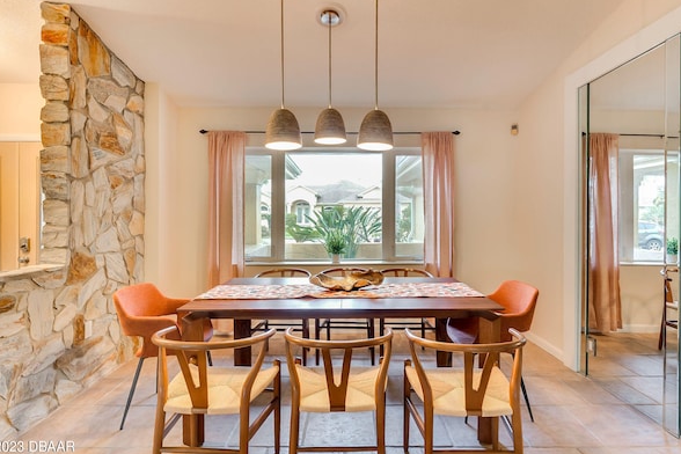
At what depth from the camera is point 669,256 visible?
2059mm

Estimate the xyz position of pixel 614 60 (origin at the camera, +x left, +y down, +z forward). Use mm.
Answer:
(-1970, -1196, 2389)

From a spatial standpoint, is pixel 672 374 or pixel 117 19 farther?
pixel 117 19

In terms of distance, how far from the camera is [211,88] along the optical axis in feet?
11.2

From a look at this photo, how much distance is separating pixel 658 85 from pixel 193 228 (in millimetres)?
4105

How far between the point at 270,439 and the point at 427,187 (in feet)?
8.86

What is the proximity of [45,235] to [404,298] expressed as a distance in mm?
2366

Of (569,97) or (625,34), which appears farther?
(569,97)

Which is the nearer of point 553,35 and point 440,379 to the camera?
point 440,379

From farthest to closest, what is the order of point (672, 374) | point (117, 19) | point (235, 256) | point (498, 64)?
point (235, 256) > point (498, 64) > point (117, 19) > point (672, 374)

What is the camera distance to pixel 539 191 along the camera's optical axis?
328 cm

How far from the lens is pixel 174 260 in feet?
12.3

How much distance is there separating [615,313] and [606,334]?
7.6 inches

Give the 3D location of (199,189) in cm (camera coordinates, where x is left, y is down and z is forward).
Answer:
(153, -41, 380)

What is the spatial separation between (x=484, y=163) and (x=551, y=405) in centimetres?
241

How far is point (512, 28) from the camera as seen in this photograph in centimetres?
256

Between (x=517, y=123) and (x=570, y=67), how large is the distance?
0.90 meters

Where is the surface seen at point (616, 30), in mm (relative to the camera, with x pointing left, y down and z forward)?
(-1980, -1407, 2377)

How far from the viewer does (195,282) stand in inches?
150

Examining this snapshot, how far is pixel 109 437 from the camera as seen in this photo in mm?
2034

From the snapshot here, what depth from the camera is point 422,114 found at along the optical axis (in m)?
3.77

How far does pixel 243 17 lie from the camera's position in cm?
249

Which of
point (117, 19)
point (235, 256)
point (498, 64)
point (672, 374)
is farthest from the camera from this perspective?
point (235, 256)
